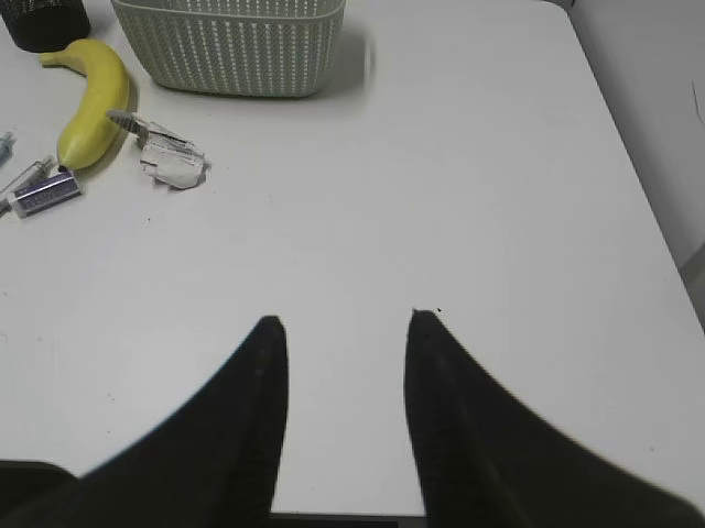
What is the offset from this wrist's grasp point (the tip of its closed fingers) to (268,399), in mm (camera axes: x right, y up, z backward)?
(-14, -2, 27)

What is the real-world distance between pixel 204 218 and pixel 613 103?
16.50 inches

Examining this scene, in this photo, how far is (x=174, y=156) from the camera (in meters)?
0.459

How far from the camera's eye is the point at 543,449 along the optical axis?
0.071m

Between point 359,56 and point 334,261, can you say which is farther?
point 359,56

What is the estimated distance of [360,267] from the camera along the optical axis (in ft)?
1.311

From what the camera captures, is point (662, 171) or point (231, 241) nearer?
point (231, 241)

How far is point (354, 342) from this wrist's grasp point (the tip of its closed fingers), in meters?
0.245

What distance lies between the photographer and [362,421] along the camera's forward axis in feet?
1.087

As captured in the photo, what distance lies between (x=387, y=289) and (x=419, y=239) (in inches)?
2.12

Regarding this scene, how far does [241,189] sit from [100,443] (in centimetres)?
21.2

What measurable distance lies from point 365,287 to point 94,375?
0.607 feet

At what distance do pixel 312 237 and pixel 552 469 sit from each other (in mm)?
356

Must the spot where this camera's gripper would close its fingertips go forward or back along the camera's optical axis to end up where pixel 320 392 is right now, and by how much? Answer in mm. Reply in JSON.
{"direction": "forward", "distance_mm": 220}

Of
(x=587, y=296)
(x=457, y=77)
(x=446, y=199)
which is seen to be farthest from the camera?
(x=457, y=77)

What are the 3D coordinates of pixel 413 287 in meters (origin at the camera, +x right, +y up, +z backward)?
(0.043, -0.032, -0.391)

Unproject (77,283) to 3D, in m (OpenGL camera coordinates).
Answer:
(-0.195, -0.028, -0.384)

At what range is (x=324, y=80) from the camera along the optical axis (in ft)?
1.687

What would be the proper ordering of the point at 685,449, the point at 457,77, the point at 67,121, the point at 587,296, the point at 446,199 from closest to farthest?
the point at 685,449, the point at 587,296, the point at 446,199, the point at 67,121, the point at 457,77

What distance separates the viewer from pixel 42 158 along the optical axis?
0.460m

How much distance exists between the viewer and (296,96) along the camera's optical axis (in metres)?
0.517

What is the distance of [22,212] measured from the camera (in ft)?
1.374

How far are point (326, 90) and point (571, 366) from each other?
1.096 ft

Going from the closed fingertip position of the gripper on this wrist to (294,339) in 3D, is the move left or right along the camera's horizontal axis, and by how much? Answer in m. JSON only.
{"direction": "left", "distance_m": 0.039}

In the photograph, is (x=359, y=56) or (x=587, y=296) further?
(x=359, y=56)

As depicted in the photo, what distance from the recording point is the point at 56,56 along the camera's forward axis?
1.744ft

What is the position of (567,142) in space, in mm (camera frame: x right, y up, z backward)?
(194, 93, -495)
